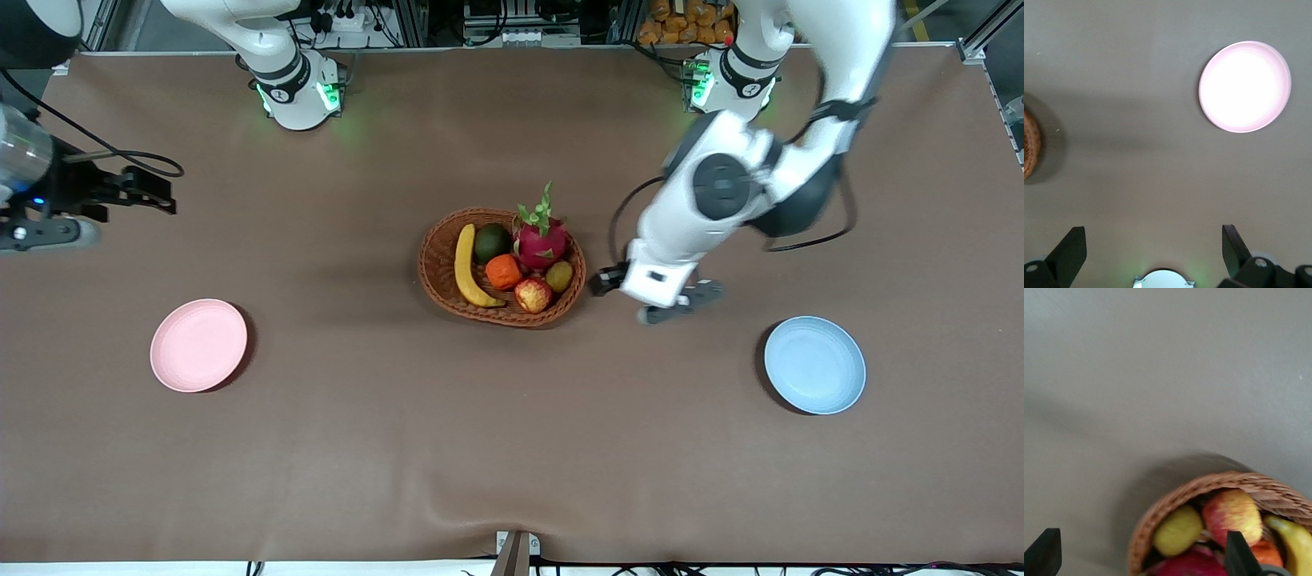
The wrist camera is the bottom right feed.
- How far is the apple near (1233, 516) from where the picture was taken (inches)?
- 11.9 in
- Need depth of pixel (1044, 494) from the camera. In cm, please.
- 36.7 cm
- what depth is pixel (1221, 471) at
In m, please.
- 0.376 m
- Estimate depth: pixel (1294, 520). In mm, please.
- 368 mm
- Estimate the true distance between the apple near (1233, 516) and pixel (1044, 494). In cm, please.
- 24.5 cm
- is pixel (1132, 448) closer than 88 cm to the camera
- Yes
